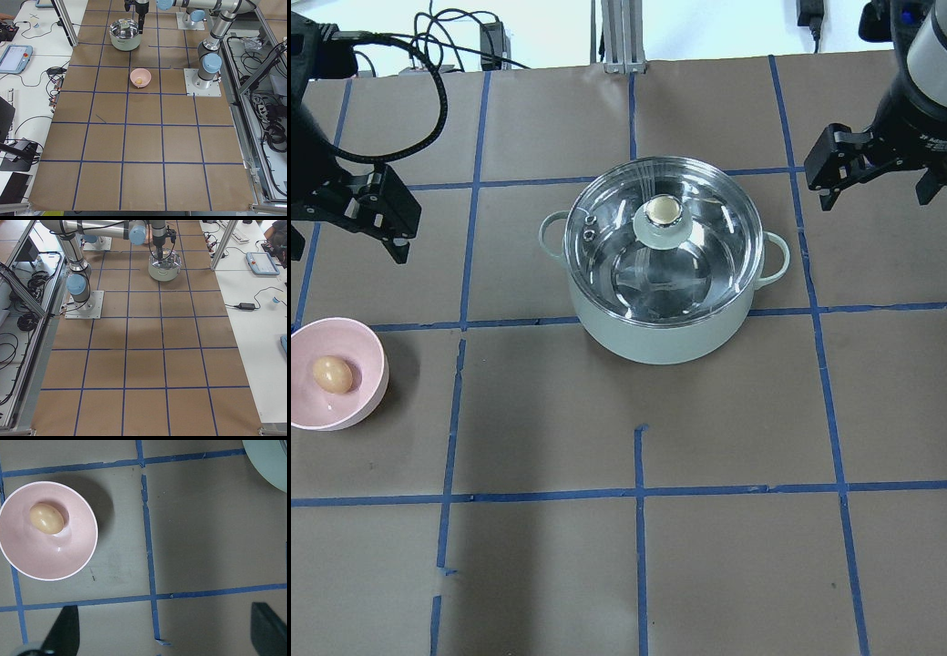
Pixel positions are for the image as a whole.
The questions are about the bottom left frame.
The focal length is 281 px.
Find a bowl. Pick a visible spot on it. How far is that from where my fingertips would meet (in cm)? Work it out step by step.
Where the fingertips would meet: at (162, 611), depth ≈ 16.0 cm
Bowl: at (66, 558), depth ≈ 46.7 cm
Forward = object depth − fingertip depth = 46.7 − 16.0 = 30.7 cm
Right of the fingertips ≈ -13.7 cm
Down from the fingertips ≈ 2.3 cm
Straight-line distance = √(forward² + right² + down²) = √(30.7² + (-13.7)² + 2.3²) = 33.7 cm
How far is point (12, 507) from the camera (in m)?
0.426
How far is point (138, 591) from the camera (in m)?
0.499
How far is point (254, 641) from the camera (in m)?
0.142
